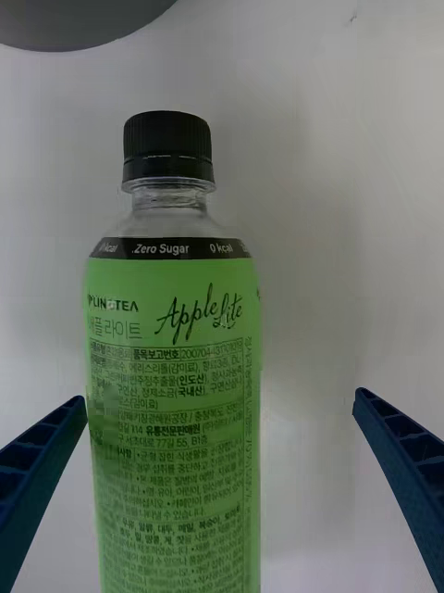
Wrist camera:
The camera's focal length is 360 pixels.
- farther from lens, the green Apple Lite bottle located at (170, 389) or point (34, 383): Point (34, 383).
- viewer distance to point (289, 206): 16.0 centimeters.
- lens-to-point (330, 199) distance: 15.9 centimeters.
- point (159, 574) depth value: 11.0 centimeters.
